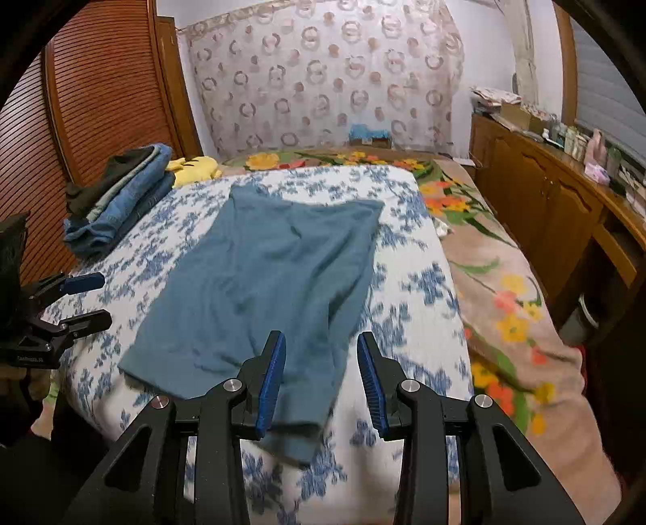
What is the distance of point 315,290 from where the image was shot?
0.235m

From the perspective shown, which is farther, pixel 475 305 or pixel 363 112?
pixel 363 112

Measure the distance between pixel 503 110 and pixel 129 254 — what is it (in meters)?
2.098

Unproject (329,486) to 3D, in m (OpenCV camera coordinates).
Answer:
(0.005, 0.137, 0.124)

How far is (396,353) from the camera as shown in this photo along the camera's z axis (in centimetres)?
19.1

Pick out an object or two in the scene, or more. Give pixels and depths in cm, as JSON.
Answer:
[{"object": "blue-flowered bedspread", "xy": [412, 307], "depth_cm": 22.3}, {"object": "teal pants", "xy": [263, 283], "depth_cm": 24.9}]

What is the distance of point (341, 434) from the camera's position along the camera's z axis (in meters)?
0.151

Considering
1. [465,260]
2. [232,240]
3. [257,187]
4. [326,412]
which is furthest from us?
[465,260]

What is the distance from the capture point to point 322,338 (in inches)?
7.70

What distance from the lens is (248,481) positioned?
0.126 meters

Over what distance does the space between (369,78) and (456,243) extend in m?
1.703

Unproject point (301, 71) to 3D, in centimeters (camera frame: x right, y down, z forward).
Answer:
(-16.7, -167.0, 152.3)

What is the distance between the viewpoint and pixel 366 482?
0.401ft

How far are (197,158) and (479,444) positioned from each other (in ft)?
5.010

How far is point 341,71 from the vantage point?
1.496 m

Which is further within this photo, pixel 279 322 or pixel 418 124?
pixel 418 124

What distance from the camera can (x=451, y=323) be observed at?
204mm

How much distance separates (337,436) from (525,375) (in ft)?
1.492
